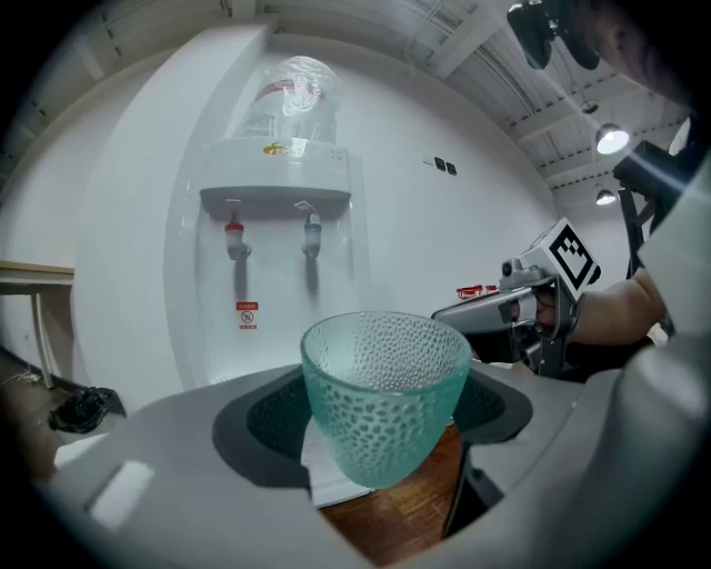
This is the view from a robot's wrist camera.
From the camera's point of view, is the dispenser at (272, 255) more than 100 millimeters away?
yes
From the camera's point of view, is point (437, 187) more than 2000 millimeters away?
no
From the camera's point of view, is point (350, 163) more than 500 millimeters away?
no
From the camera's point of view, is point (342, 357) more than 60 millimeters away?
yes
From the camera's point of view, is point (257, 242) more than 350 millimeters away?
no
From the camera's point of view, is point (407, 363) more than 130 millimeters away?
no
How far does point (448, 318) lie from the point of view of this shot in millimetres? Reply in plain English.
Maybe 159 millimeters.
